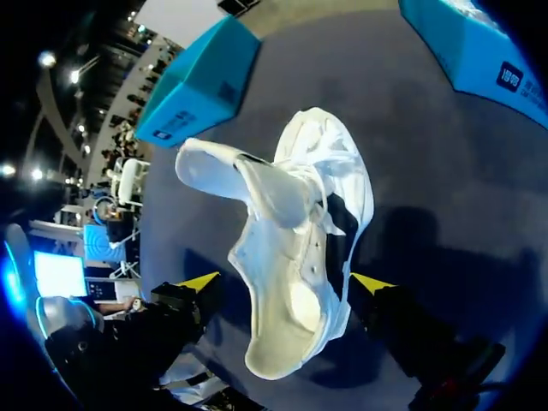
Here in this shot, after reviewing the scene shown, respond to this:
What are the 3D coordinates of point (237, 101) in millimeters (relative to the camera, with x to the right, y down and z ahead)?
(-103, -233, 325)

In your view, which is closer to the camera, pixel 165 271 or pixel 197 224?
pixel 197 224

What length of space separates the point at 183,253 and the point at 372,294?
423 mm

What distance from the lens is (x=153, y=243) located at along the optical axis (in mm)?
502

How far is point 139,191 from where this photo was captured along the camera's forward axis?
239.6 centimetres

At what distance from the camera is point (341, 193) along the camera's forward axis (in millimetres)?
157

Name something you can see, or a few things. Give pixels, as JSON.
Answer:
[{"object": "shoe", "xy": [291, 232]}]

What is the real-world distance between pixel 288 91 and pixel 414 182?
255mm

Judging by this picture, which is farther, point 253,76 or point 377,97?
point 253,76

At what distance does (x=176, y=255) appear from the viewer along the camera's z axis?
15.63 inches

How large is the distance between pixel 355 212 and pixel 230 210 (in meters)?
0.217

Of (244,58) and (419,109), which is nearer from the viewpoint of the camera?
(419,109)

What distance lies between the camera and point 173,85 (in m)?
0.458

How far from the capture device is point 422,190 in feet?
0.532

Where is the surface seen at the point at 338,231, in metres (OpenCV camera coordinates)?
(0.044, 0.017, 0.145)

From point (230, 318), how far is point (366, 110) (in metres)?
0.409

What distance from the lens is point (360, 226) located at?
0.556ft

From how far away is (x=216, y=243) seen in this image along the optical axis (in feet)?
1.035
